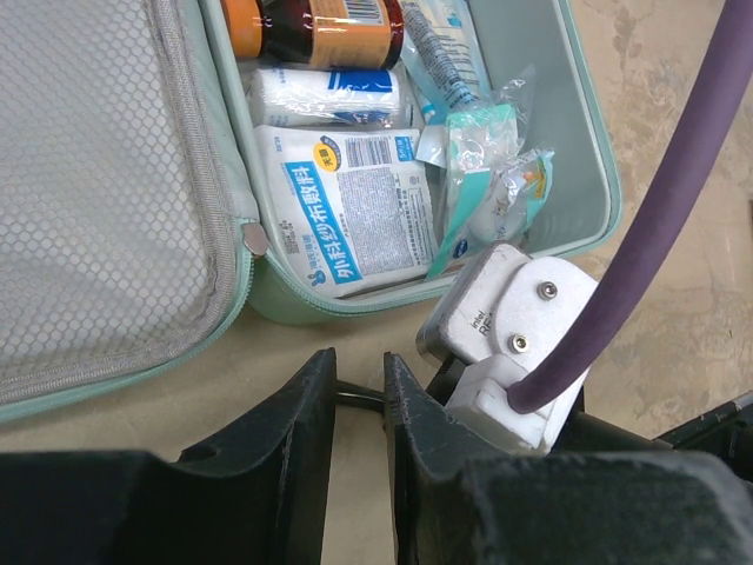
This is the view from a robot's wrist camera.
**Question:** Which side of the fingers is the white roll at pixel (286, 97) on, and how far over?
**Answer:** Left: 4.3 cm

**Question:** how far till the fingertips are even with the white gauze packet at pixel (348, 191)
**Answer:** Approx. 13.5 cm

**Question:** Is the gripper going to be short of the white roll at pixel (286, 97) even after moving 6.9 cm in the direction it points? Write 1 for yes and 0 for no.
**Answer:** 1

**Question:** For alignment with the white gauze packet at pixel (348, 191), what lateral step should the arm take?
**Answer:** Left: 1.1 cm

